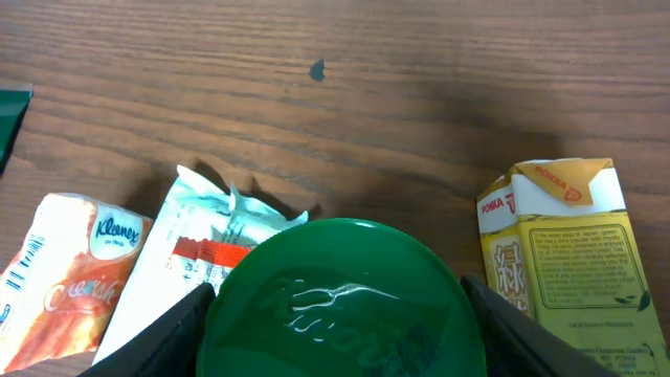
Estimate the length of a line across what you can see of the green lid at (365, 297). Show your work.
Real size ≈ 5.6 cm
Edge pixels: (217, 297), (466, 297)
Size in pixels = 466 − 217 = 249 px
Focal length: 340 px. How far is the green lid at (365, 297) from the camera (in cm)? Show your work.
Distance = focal length × real size / size in pixels = 340 × 5.6 / 249 = 7.6 cm
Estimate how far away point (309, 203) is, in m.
0.191
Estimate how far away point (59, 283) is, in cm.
14.3
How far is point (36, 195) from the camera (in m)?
0.209
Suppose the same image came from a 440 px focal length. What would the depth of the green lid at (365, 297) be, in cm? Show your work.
Distance = focal length × real size / size in pixels = 440 × 5.6 / 249 = 9.9 cm
